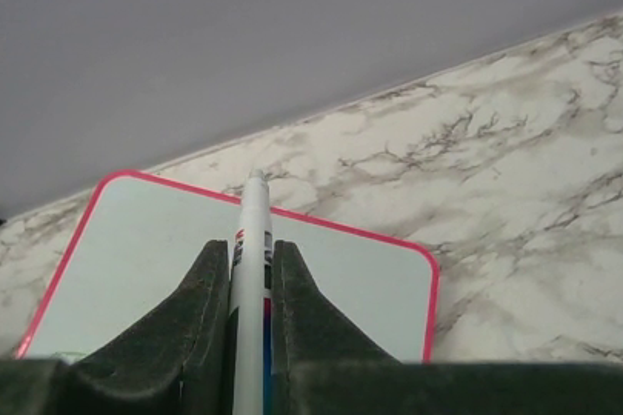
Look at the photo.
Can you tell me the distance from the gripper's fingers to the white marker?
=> About 0.6 cm
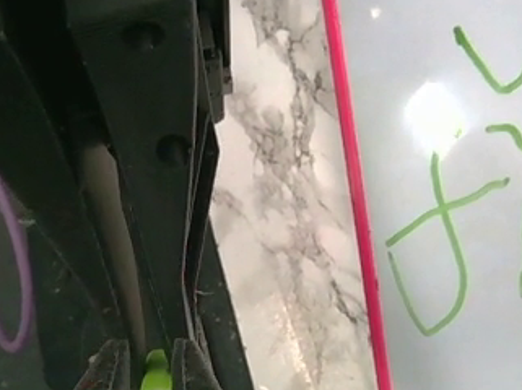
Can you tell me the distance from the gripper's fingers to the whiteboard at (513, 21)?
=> About 18.1 cm
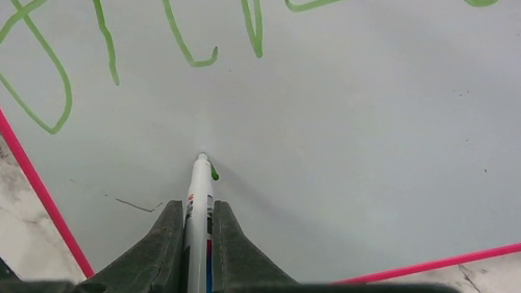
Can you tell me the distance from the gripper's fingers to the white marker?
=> About 0.9 cm
